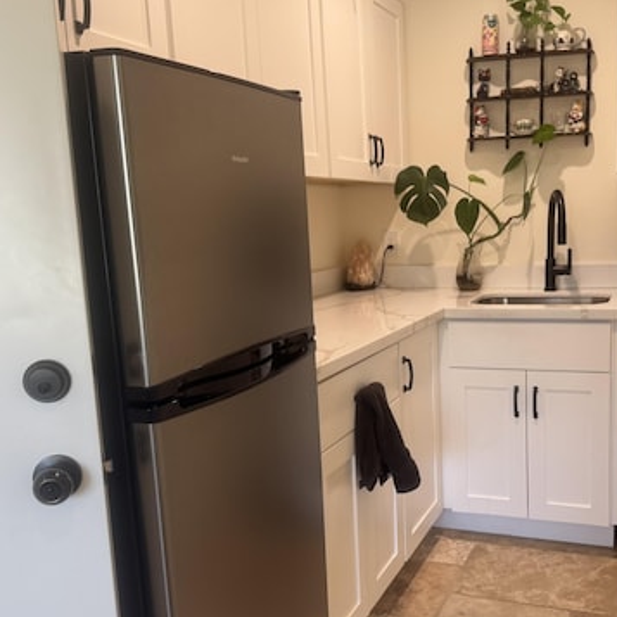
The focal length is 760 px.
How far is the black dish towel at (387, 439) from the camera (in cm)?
212.7
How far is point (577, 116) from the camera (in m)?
3.158
